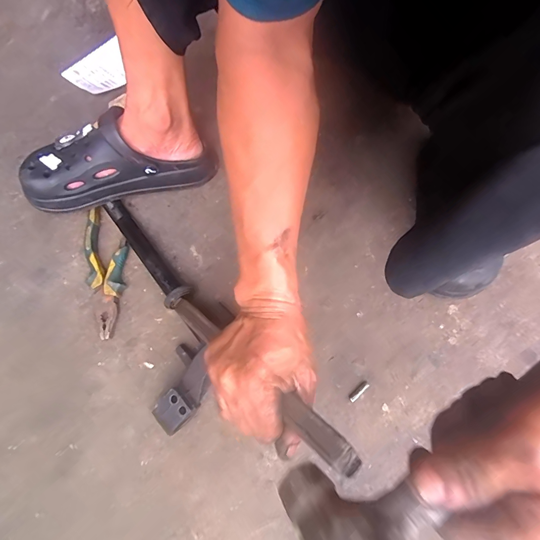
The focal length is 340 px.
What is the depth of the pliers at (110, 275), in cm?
46.4
